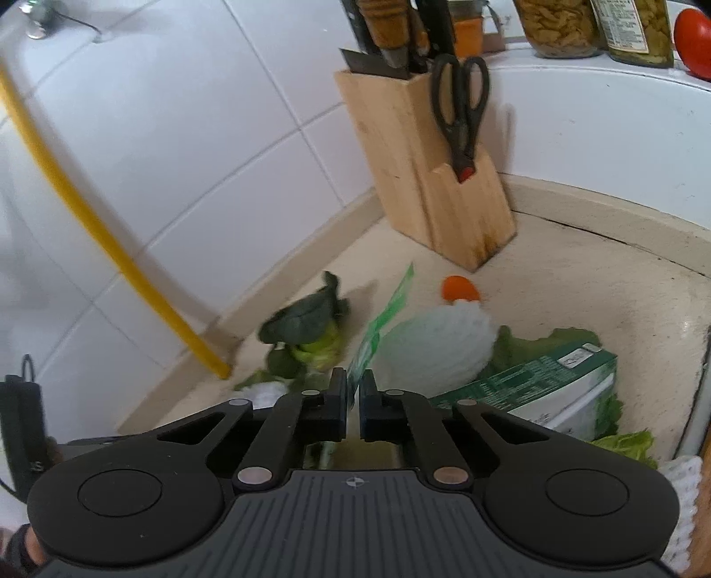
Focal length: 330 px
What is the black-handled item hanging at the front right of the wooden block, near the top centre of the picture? A pair of scissors
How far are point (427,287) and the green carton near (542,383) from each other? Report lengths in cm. About 19.2 centimetres.
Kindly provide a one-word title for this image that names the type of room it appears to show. Kitchen
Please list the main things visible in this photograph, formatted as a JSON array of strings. ["black gripper", "wooden block holding utensils", "glass jars", "red round object", "green and white box", "leafy greens", "crumpled translucent plastic", "small orange object", "yellow pole", "white tiled wall", "beige countertop"]
